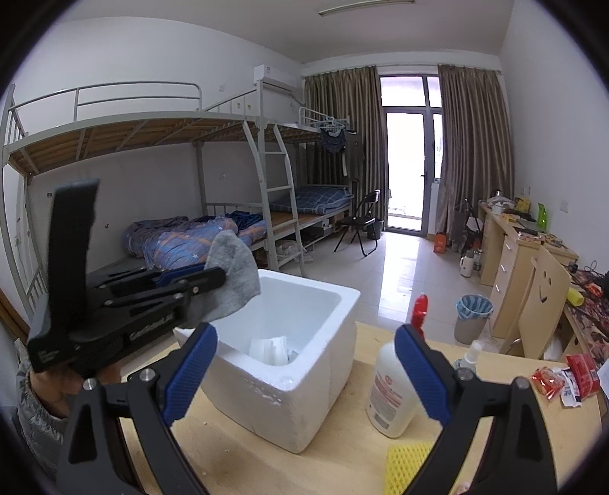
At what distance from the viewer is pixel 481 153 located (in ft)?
7.61

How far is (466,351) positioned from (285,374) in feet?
1.26

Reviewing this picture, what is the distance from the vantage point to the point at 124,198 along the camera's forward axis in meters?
1.65

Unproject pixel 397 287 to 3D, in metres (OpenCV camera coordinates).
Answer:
(0.839, 0.356, 1.987)

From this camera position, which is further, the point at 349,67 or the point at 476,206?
the point at 349,67

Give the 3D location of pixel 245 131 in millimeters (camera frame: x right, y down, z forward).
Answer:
(-437, -872, 1570)

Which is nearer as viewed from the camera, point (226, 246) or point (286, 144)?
point (226, 246)

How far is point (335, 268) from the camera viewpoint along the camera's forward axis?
2406mm

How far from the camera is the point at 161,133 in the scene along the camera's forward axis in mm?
1478

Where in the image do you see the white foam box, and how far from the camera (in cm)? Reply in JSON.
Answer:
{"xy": [305, 367], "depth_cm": 17.6}

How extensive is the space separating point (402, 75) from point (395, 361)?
3962 mm

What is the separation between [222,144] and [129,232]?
59.42 inches

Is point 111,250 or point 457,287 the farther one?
point 457,287

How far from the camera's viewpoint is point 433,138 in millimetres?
2796

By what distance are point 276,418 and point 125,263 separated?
6.473ft

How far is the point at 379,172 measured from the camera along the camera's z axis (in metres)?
3.29

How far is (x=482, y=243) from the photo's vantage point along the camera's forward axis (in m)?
2.06

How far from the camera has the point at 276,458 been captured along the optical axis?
0.20m
